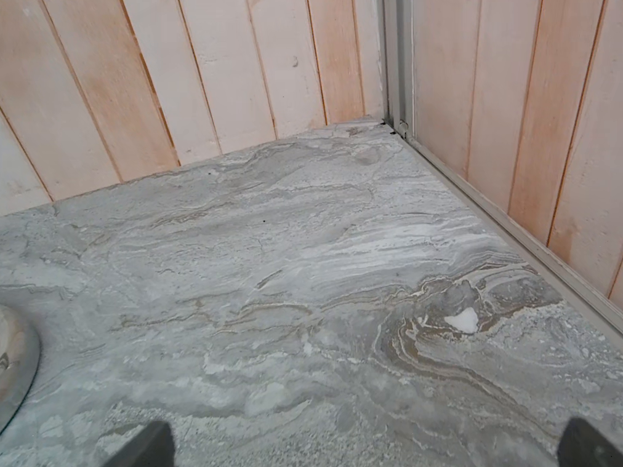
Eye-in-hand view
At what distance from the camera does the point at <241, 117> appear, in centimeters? Its depth is about 51.0 cm.
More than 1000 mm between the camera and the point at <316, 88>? no
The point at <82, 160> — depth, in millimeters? 490 mm, roughly.
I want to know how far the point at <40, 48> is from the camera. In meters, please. 0.429 m or so.
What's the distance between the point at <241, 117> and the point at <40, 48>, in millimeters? About 197 mm.
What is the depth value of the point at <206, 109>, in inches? Looks like 19.5 in.
